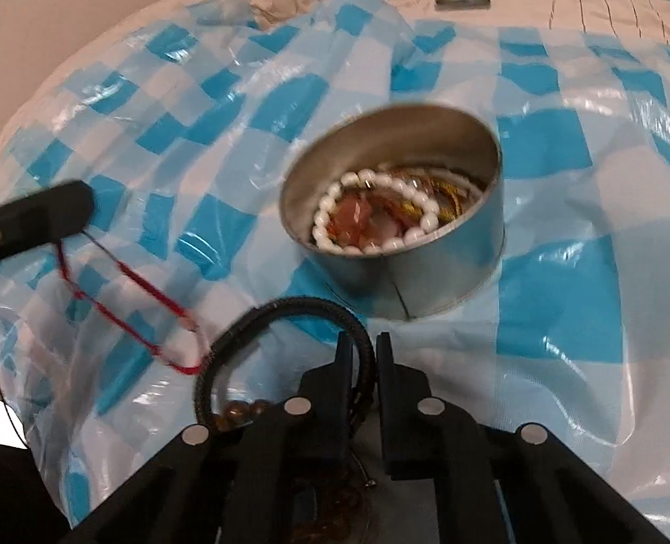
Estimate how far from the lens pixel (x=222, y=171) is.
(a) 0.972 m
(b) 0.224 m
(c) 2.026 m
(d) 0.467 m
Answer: b
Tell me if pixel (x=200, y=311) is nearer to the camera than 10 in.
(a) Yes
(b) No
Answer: a
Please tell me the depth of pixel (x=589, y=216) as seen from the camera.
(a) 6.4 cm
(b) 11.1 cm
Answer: b
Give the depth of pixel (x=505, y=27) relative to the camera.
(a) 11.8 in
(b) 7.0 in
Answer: a
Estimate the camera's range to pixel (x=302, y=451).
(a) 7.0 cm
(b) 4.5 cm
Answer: a
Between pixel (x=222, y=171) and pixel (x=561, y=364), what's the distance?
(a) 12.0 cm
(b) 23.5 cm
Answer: b
